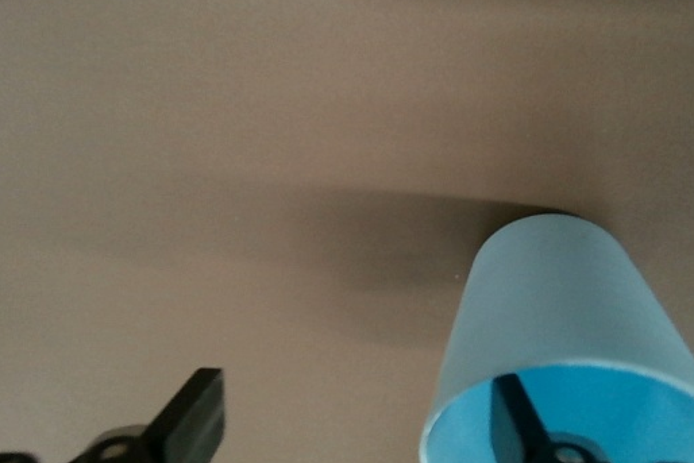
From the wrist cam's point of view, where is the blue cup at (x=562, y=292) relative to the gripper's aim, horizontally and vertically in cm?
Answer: Needs 5.5 cm to the right and 4.2 cm up to point at the blue cup at (x=562, y=292).
